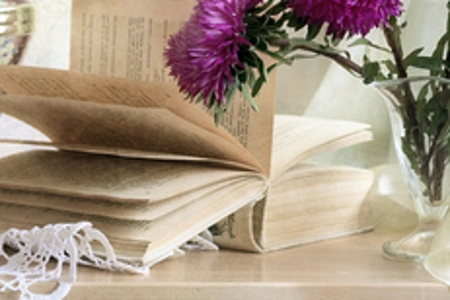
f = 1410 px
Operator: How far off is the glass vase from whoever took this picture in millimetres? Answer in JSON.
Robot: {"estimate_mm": 1108}
